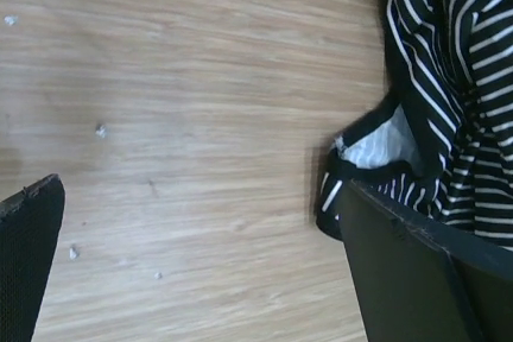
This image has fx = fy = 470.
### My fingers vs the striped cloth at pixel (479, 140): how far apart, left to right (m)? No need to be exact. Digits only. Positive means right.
0.17

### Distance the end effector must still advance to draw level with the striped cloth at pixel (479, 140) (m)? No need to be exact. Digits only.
0.09

